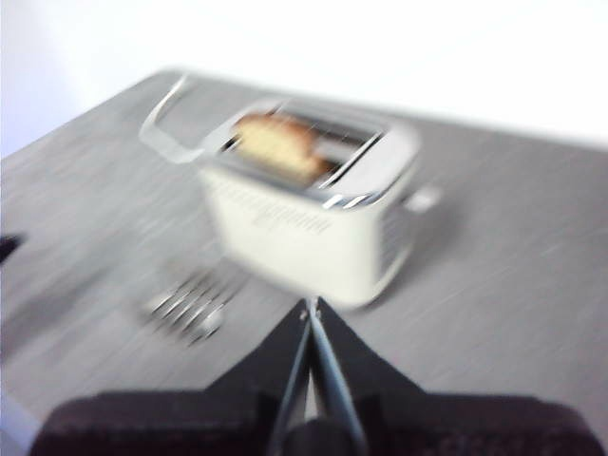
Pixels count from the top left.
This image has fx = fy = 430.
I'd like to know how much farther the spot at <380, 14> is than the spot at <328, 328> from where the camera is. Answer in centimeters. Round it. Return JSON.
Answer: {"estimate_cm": 66}
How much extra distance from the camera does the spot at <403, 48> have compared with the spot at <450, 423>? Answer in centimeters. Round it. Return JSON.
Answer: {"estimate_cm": 73}
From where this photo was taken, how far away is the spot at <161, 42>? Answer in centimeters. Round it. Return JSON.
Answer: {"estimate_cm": 108}
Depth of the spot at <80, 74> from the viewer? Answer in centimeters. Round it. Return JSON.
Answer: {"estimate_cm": 127}
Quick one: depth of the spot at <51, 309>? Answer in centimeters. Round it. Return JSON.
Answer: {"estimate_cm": 59}
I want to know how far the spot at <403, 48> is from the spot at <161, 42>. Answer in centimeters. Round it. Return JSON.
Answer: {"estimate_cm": 64}
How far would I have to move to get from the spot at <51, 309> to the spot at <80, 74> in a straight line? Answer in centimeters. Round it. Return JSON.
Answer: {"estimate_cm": 94}
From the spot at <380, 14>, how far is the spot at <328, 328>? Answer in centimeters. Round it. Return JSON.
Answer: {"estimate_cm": 78}
